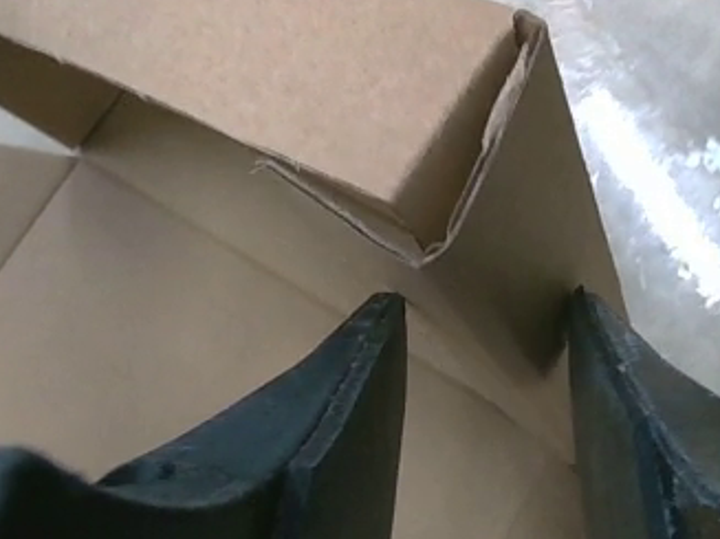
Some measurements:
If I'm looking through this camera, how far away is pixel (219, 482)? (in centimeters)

Its depth is about 7.2 cm.

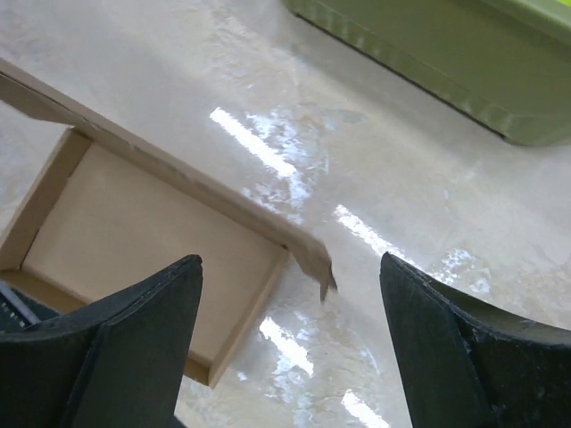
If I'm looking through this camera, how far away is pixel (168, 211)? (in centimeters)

Its depth is about 34.2 cm.

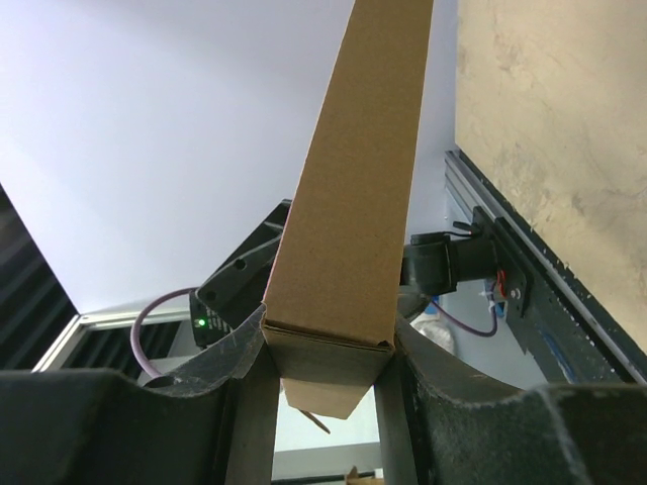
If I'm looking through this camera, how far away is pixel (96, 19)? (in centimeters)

Its depth is about 66.6 cm.

